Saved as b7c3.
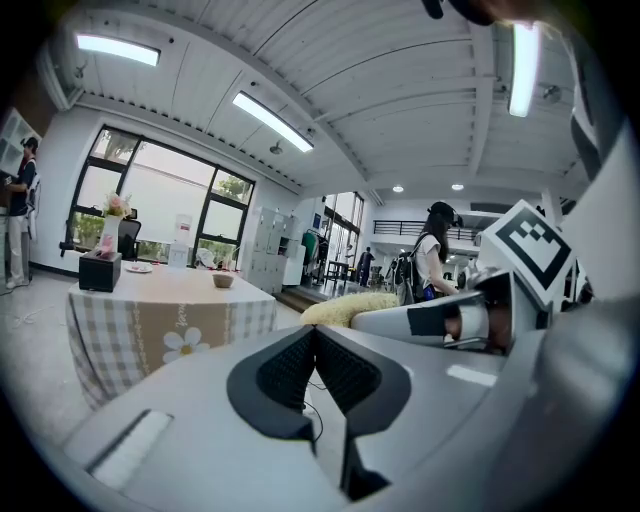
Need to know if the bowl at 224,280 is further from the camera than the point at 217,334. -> yep
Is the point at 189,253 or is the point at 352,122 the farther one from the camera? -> the point at 189,253
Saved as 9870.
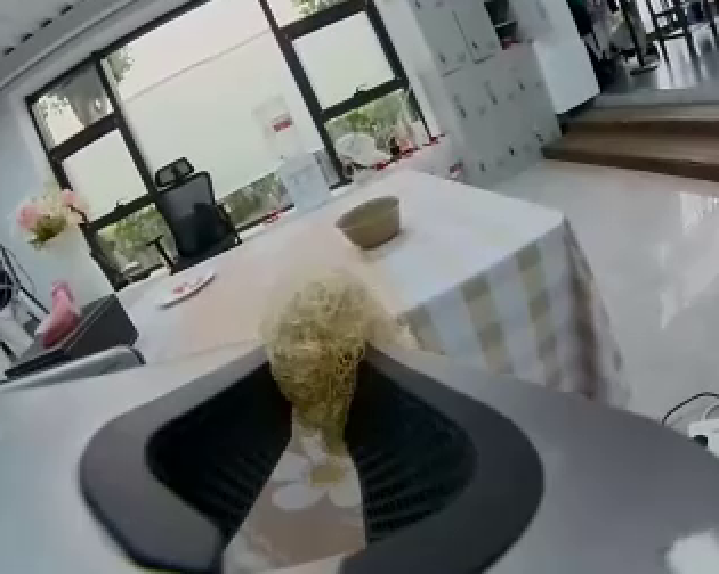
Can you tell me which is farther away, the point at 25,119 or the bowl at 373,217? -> the point at 25,119
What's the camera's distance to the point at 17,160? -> 2.17 metres
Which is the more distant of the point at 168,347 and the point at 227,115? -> the point at 227,115
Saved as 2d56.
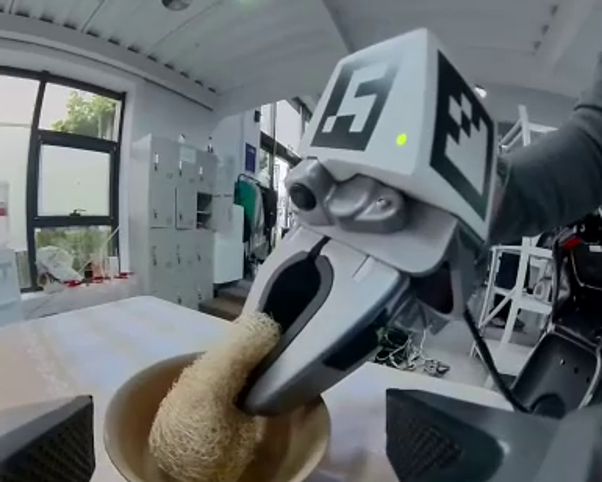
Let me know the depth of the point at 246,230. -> 3.40 metres
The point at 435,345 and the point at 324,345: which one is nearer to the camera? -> the point at 324,345
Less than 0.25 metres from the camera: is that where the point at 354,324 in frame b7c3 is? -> yep
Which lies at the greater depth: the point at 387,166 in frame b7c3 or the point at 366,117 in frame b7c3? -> the point at 387,166 in frame b7c3
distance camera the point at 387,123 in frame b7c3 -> 1.50 metres
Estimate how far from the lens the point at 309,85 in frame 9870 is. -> 2.63 metres
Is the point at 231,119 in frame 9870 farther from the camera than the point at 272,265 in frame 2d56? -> yep
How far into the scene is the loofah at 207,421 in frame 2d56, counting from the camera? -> 0.09 metres
